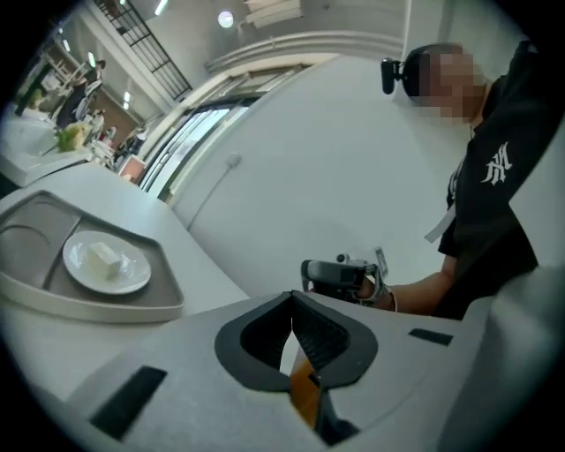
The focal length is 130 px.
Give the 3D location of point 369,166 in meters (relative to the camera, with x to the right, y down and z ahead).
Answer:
(0.454, -0.320, 0.611)

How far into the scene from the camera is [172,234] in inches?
20.23

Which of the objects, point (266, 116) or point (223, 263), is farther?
point (266, 116)

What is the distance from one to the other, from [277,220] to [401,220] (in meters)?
0.600

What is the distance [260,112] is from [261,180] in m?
0.790

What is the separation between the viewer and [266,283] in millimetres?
579

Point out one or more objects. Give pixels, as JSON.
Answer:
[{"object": "plate", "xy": [106, 264]}, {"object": "tray", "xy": [98, 303]}]

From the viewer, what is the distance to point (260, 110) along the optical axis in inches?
38.70

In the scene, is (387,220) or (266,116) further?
(266,116)

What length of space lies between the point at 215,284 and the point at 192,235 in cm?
52.6

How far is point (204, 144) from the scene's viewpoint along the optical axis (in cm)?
176.2

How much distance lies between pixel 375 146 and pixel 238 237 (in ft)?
3.119

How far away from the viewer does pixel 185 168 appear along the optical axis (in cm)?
168.5

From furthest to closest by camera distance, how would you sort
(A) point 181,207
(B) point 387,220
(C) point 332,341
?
(A) point 181,207, (B) point 387,220, (C) point 332,341

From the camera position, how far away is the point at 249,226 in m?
0.685

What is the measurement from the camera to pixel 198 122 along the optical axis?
7.107ft

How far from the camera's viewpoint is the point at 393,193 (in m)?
0.546

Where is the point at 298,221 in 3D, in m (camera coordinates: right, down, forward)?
(0.066, -0.022, 0.630)
